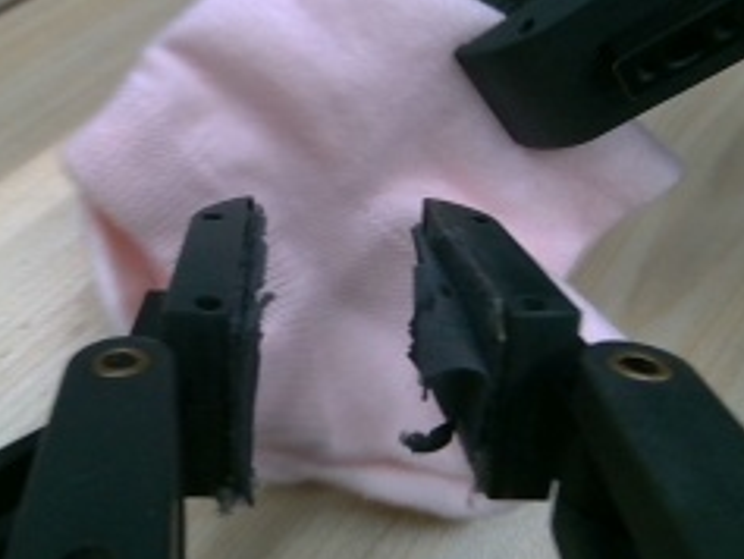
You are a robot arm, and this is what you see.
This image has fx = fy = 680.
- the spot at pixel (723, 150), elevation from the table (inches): 0.0
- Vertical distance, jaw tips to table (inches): 1.1
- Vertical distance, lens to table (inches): 5.0
